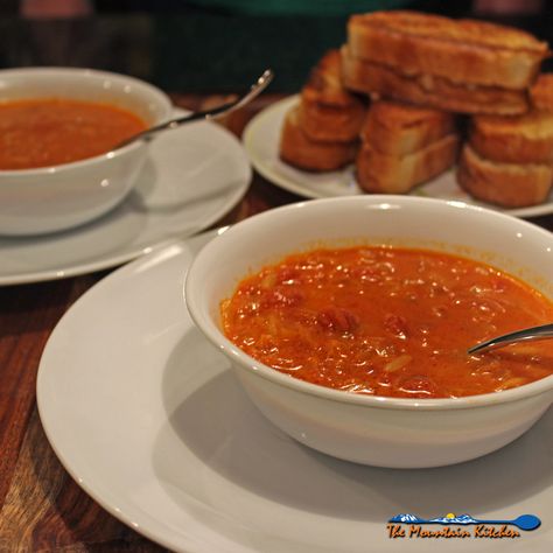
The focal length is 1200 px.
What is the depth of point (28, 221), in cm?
62.6
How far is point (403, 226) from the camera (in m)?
0.556
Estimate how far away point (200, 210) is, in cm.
65.9
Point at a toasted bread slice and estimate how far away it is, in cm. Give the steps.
Position in the image: (448, 48)
Edge pixels: (348, 32), (539, 62)
Span in pixels = √((539 - 348)² + (62 - 32)²) = 193 px
Real span ≈ 11.6 cm
Depth = focal length × real span / span in pixels = 1200 × 11.6 / 193 = 72.1 cm
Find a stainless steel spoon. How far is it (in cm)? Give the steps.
Position in the image: (207, 112)
Edge pixels: (113, 148), (272, 79)
Span in pixels = √((272 - 113)² + (148 - 79)²) = 173 px
Real span ≈ 9.8 cm
Depth = focal length × real span / span in pixels = 1200 × 9.8 / 173 = 68.0 cm
